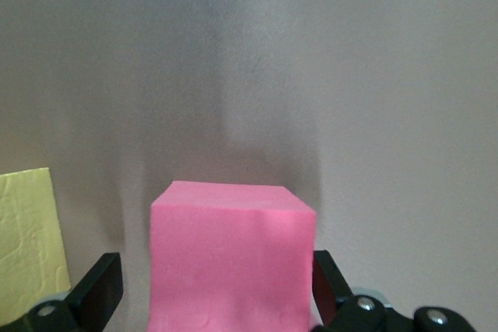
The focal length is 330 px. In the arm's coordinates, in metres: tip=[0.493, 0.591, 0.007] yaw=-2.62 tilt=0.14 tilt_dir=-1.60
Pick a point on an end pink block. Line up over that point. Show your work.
End pink block: pixel (231, 267)
Where the gripper would land: (217, 255)
Gap right in the image ≈ 0.004 m
Gap up in the image ≈ 0.014 m, after correcting for the viewing angle (in raw pixels, the point is below the landing spot)
Image right, in the arm's axes = (cos(yaw), sin(yaw)) = (cos(-2.62), sin(-2.62)) = (-0.867, -0.498)
Image up, in the arm's axes = (-sin(yaw), cos(yaw)) = (0.498, -0.867)
Move = gap right × image right + gap up × image up = 0.004 × (-0.867, -0.498) + 0.014 × (0.498, -0.867) = (0.004, -0.014) m
Goal = tip + move = (0.493, 0.591) + (0.004, -0.014) = (0.497, 0.577) m
Distance to move = √(0.004² + (-0.014)²) = 0.015 m
Lined up already (within 0.02 m)? 0.015 < 0.02, so yes
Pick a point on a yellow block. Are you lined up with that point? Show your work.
Yellow block: pixel (15, 227)
Where the gripper would land: (217, 255)
Gap right in the image ≈ -0.085 m
Gap up in the image ≈ 0.022 m
Image right, in the arm's axes = (cos(yaw), sin(yaw)) = (cos(-2.62), sin(-2.62)) = (-0.867, -0.498)
Image up, in the arm's axes = (-sin(yaw), cos(yaw)) = (0.498, -0.867)
Move = gap right × image right + gap up × image up = -0.085 × (-0.867, -0.498) + 0.022 × (0.498, -0.867) = (0.085, 0.023) m
Goal = tip + move = (0.493, 0.591) + (0.085, 0.023) = (0.578, 0.614) m
Distance to move = √(0.085² + 0.023²) = 0.088 m
Lined up (within 0.02 m)? 0.088 ≥ 0.02, so no
